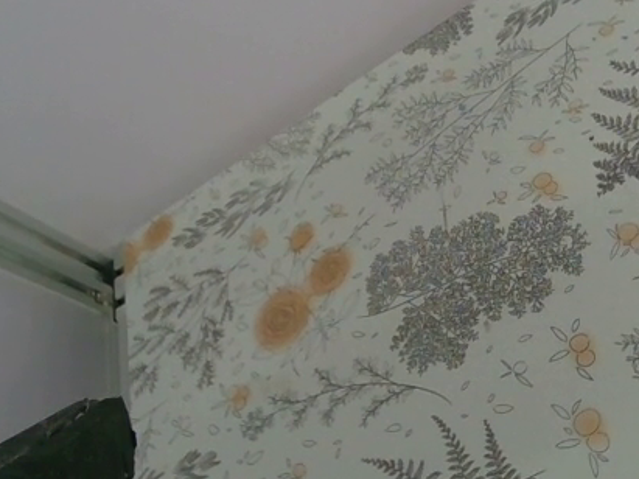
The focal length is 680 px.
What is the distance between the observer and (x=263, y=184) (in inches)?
19.56

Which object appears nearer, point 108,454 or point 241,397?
point 108,454

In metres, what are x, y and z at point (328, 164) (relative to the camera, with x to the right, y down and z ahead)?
(0.008, -0.052, 0.467)

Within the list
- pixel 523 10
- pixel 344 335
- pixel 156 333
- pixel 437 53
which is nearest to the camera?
pixel 344 335

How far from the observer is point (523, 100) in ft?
1.288

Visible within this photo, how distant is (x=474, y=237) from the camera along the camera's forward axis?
1.213 ft

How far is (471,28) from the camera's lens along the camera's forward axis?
0.446 metres

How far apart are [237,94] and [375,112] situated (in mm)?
103

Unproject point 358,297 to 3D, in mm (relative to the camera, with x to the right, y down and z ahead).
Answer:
(24, 34, 400)

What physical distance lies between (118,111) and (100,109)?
0.038 ft

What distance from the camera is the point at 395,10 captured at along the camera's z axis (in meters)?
0.467

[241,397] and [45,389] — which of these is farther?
[45,389]

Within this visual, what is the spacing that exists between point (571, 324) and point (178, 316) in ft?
0.895

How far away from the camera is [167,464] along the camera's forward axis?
16.80 inches

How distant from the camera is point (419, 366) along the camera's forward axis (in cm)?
35.6

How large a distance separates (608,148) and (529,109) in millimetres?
61

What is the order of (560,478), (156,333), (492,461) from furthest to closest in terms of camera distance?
(156,333)
(492,461)
(560,478)

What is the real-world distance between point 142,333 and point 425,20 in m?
0.298

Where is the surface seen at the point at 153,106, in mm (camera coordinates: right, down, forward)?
(-113, -93, 489)

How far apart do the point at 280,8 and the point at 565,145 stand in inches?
8.32

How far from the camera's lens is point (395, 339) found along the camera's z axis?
371 millimetres

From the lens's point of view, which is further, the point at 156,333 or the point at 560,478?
the point at 156,333

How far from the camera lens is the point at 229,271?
1.557 ft
